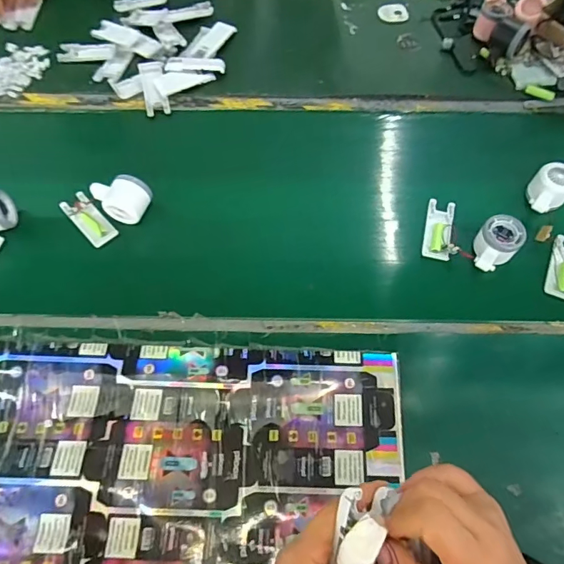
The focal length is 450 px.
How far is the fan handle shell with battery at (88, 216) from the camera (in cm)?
70.6
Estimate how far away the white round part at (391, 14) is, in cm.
93.0
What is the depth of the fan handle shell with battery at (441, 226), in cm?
70.0
